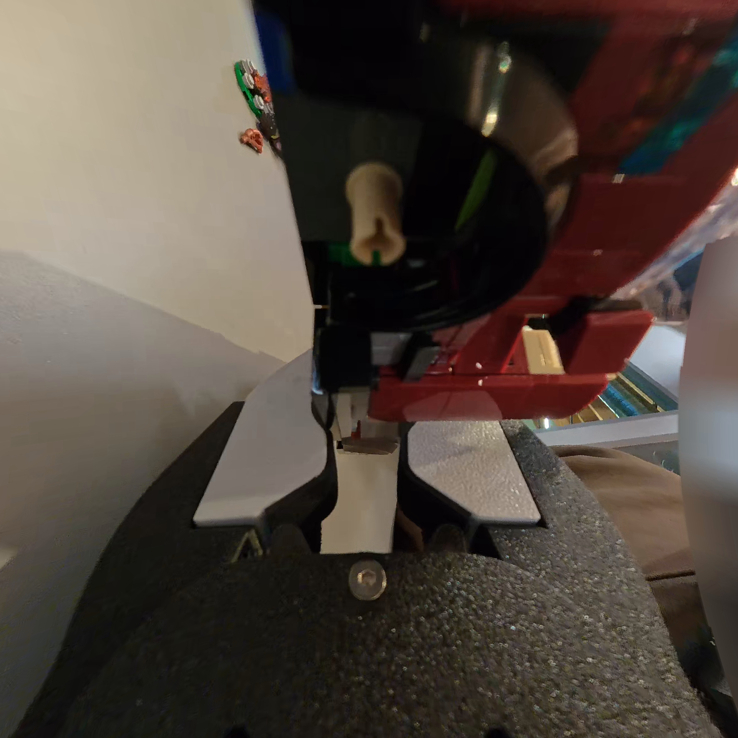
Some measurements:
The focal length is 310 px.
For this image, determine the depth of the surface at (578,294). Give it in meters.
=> 0.061 m
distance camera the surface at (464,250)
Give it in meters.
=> 0.054 m
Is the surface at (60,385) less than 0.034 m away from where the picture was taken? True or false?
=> false
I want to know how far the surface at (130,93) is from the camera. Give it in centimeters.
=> 11.9 cm
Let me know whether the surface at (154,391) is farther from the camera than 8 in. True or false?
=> false
